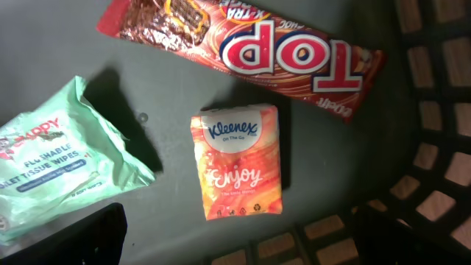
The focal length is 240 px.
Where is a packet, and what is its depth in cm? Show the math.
Pixel: (234, 133)
Edges: (233, 109), (242, 215)
Span in pixels = √((242 - 233)² + (215 - 109)²) = 106 px
True span ≈ 6.9 cm
Depth = focal length · true span / span in pixels = 240 · 6.9 / 106 = 15.6 cm
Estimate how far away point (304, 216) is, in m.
0.180
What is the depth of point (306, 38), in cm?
14.5
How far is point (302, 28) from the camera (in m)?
0.145
